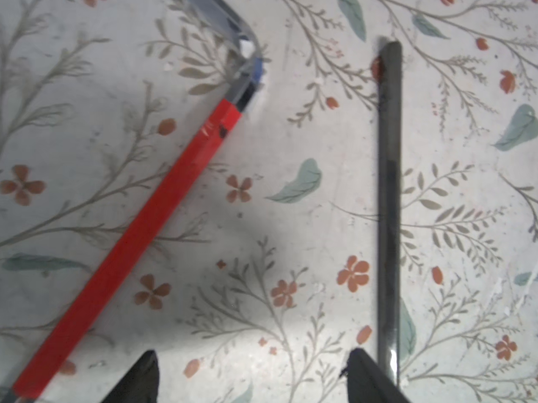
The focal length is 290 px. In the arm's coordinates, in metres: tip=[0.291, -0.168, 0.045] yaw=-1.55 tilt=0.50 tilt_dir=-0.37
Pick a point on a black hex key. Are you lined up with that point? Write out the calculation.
Black hex key: at (389, 212)
Spot straight below the gripper: (234, 324)
Gap right in the image: about 0.072 m
Gap up in the image: about 0.046 m
Image right, in the arm's axes = (cos(yaw), sin(yaw)) = (cos(-1.55), sin(-1.55)) = (0.021, -1.000)
Image up, in the arm's axes = (-sin(yaw), cos(yaw)) = (1.000, 0.021)
Move = gap right * image right + gap up * image up = 0.072 * (0.021, -1.000) + 0.046 * (1.000, 0.021) = (0.048, -0.071) m
Target = tip + move = (0.291, -0.168) + (0.048, -0.071) = (0.339, -0.239) m
Distance to move = sqrt(0.048^2 + (-0.071)^2) = 0.086 m
Lined up (within 0.02 m)? 0.086 >= 0.02, so no
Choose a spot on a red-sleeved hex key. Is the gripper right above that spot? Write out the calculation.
Red-sleeved hex key: at (128, 248)
Spot straight below the gripper: (234, 324)
Gap right in the image: about -0.042 m
Gap up in the image: about 0.035 m
Image right, in the arm's axes = (cos(yaw), sin(yaw)) = (cos(-1.55), sin(-1.55)) = (0.021, -1.000)
Image up, in the arm's axes = (-sin(yaw), cos(yaw)) = (1.000, 0.021)
Move = gap right * image right + gap up * image up = -0.042 * (0.021, -1.000) + 0.035 * (1.000, 0.021) = (0.034, 0.043) m
Target = tip + move = (0.291, -0.168) + (0.034, 0.043) = (0.325, -0.125) m
Distance to move = sqrt(0.034^2 + 0.043^2) = 0.055 m
Lined up (within 0.02 m)? 0.055 >= 0.02, so no
